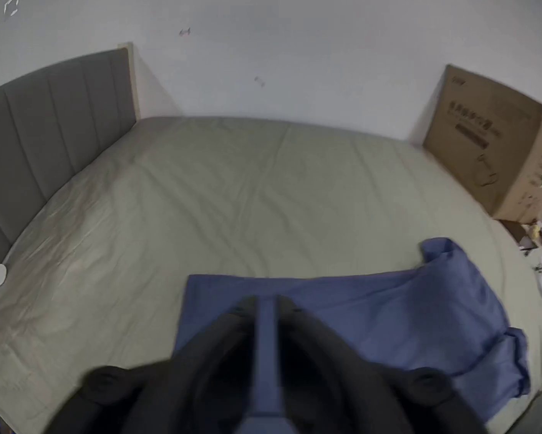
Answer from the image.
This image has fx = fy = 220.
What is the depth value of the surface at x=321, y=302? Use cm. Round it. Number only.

31

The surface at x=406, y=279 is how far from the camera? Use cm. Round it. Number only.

34

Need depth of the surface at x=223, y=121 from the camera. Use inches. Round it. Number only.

33

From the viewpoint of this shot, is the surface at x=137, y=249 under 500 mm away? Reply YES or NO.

YES

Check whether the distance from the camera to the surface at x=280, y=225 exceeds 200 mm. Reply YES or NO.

YES

